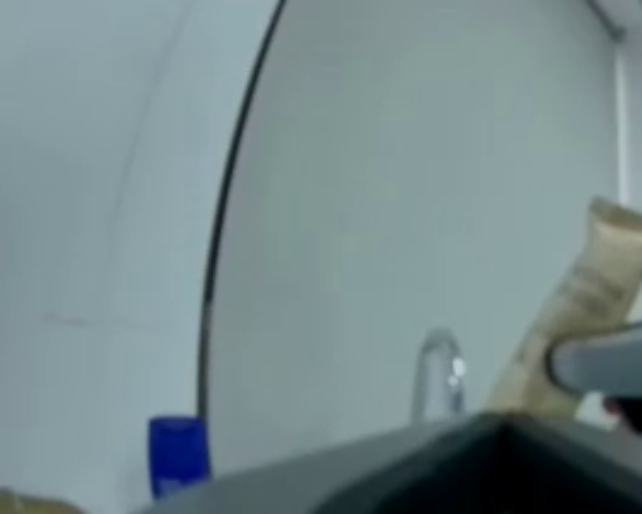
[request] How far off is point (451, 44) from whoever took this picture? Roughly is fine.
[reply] 78 cm
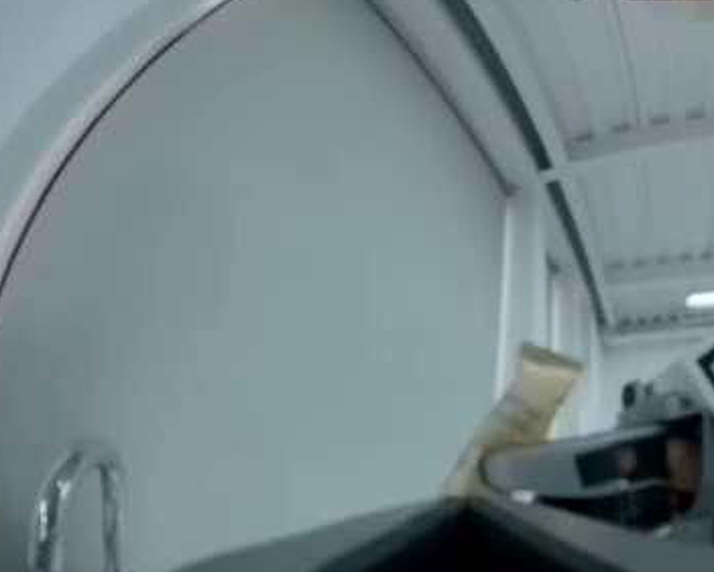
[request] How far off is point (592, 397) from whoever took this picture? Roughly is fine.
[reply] 223 cm
